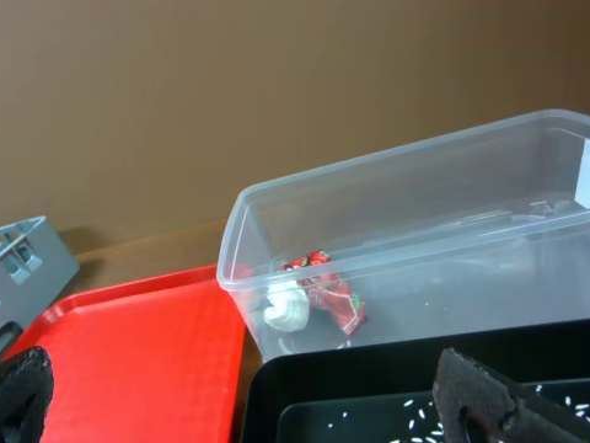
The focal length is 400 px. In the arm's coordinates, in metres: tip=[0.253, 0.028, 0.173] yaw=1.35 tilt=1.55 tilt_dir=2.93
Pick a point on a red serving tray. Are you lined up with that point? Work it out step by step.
Red serving tray: pixel (144, 350)
Going straight down, the gripper lands: below the picture
Error right in the picture ~ -0.168 m
Error up in the picture ~ 0.241 m
Picture right, in the arm's axes = (cos(yaw), sin(yaw)) = (cos(1.35), sin(1.35)) = (0.219, 0.976)
Picture up, in the arm's axes = (-sin(yaw), cos(yaw)) = (-0.976, 0.219)
Move = error right * picture right + error up * picture up = -0.168 * (0.219, 0.976) + 0.241 * (-0.976, 0.219) = (-0.272, -0.111) m
New position = tip + move = (0.253, 0.028) + (-0.272, -0.111) = (-0.019, -0.083) m
Distance to move = sqrt((-0.272)**2 + (-0.111)**2) = 0.294 m
Lined up (within 0.02 m)? 0.294 >= 0.02, so no
